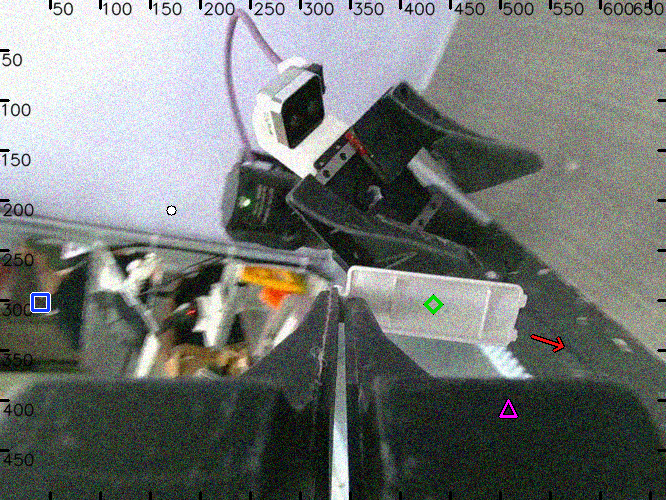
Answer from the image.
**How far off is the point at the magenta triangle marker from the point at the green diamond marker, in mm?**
Around 113 mm.

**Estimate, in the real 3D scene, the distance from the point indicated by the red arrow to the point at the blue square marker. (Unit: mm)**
Around 767 mm.

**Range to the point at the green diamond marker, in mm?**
Around 143 mm.

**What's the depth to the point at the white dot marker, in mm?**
Around 779 mm.

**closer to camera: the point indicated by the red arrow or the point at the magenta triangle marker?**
The point at the magenta triangle marker.

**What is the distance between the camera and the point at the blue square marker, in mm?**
Around 743 mm.

